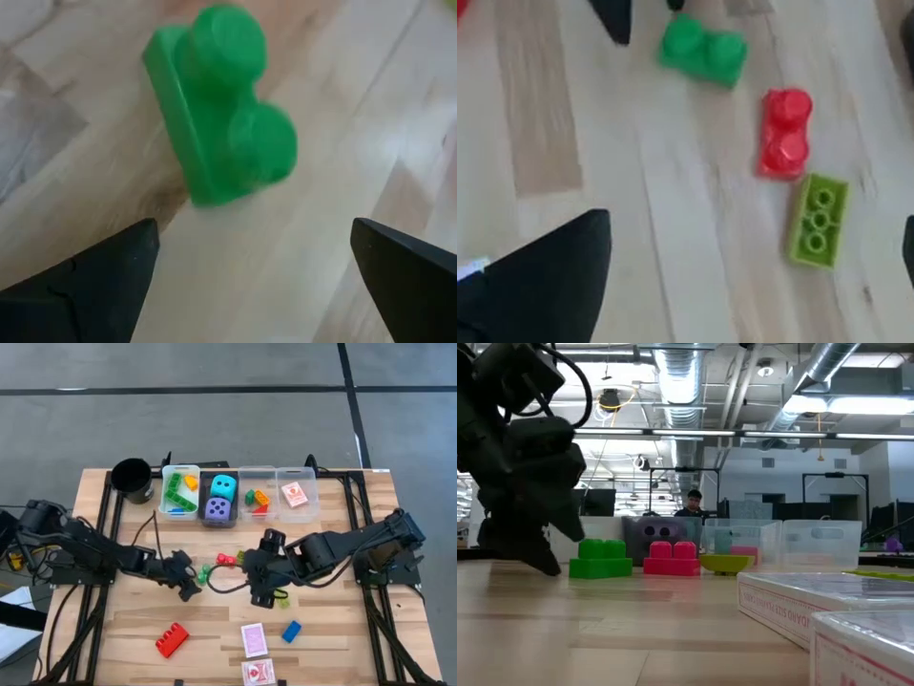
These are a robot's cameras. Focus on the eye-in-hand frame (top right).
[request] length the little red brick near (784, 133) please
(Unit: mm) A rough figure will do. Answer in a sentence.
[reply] It's 67 mm long.
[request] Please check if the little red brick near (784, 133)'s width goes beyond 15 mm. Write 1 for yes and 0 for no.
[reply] 1
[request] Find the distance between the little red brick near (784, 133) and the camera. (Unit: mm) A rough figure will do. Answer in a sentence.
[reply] I'd say 347 mm.
